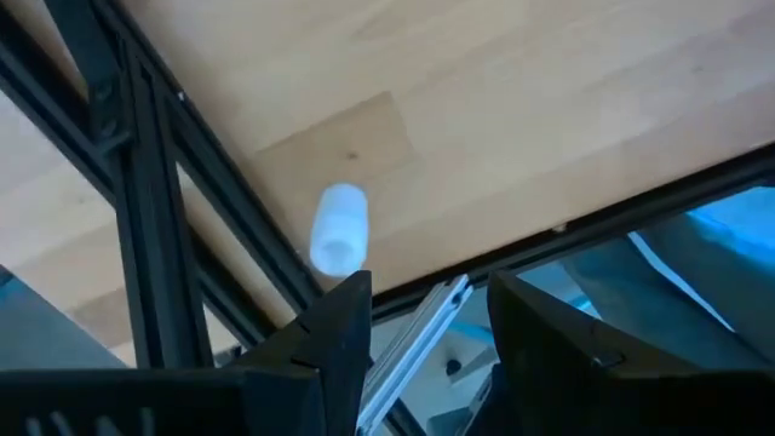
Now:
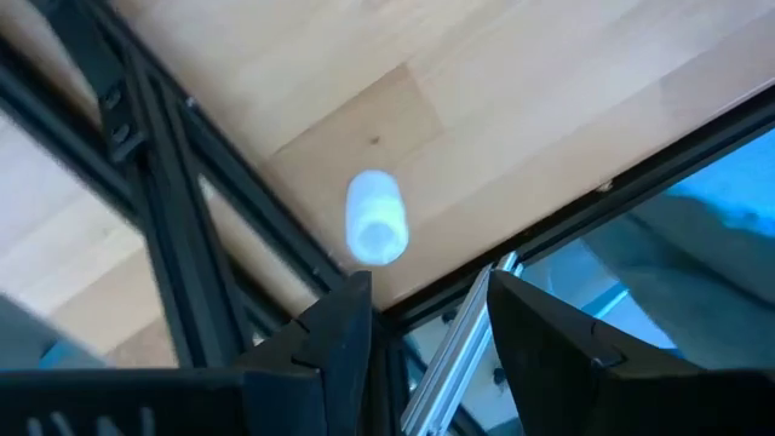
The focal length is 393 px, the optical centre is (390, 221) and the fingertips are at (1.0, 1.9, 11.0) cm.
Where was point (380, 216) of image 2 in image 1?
[341, 234]
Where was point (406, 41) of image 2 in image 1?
[393, 71]
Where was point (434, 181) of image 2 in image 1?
[401, 201]
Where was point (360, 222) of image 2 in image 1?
[324, 235]
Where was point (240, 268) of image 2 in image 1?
[204, 248]
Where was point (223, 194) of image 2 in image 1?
[198, 184]
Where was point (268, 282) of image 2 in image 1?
[229, 266]
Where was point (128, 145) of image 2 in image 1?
[114, 141]
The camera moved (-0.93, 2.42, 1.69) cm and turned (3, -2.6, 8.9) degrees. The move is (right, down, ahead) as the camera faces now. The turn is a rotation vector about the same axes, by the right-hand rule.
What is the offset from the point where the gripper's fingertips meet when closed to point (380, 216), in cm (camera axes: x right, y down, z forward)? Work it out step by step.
Match in image 1: (341, 234)
Lens distortion: small
Without the rotation = (341, 234) rotated by (-3, 2.6, -8.9) degrees = (363, 261)
Shift in y = 261 - 216 = 45 px
Pixels from centre = 261 - 221 = 40 px
Depth = (focal length * move down - pixels from centre * move ahead) / shift = (393 * 2.42 - 40 * 1.69) / 45 = (951.06 - 67.6) / 45 = 883.46 / 45 = 19.6 cm
Right of the camera = (x - centre x) * depth / focal length = (380 - 390) * 19.6 / 393 = -0.5 cm
Down from the camera = (y - centre y) * depth / focal length = (216 - 221) * 19.6 / 393 = -0.2 cm
Offset = (right, down, depth) - fingertips = (-0.5, -0.2, 19.6) - (1.0, 1.9, 11.0) = (-1.5, -2.1, 8.6) cm
Would the fingertips close on that exact spot? no
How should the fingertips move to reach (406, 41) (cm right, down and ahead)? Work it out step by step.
Match in image 1: (393, 71)
Lens distortion: small
Without the rotation = (393, 71) rotated by (-3, 2.6, -8.9) degrees = (389, 94)
Shift in y = 94 - 41 = 53 px
Pixels from centre = 94 - 221 = -127 px
Depth = (focal length * move down - pixels from centre * move ahead) / shift = (393 * 2.42 - (-127) * 1.69) / 53 = (951.06 - (-214.63)) / 53 = 1165.69 / 53 = 22.0 cm
Right of the camera = (x - centre x) * depth / focal length = (406 - 390) * 22.0 / 393 = 0.9 cm
Down from the camera = (y - centre y) * depth / focal length = (41 - 221) * 22.0 / 393 = -10.1 cm
Offset = (right, down, depth) - fingertips = (0.9, -10.1, 22.0) - (1.0, 1.9, 11.0) = (-0.1, -12.0, 11.0) cm
Would the fingertips close on that exact spot? no
